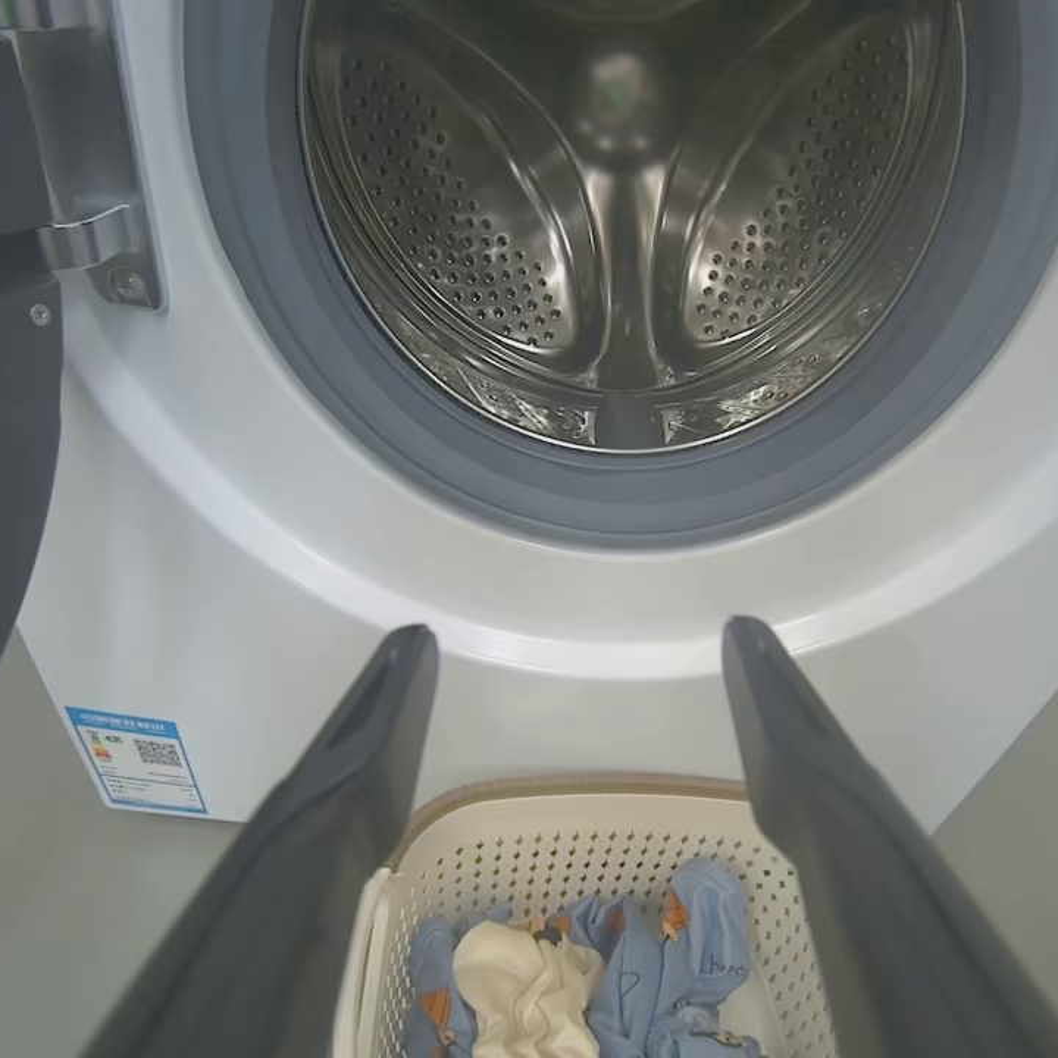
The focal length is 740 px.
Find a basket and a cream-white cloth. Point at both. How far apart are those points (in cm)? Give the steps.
Basket: at (523, 842), depth ≈ 45.7 cm
Cream-white cloth: at (523, 979), depth ≈ 39.9 cm
Offset in the image plane ≈ 5.0 cm
Depth offset = 45.7 - 39.9 = 5.8 cm
Distance = √(offset in the image plane² + depth offset²) = √(5.0² + 5.8²) = 7.7 cm
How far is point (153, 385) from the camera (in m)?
0.30
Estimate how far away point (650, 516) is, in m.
0.36
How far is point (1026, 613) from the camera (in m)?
0.38
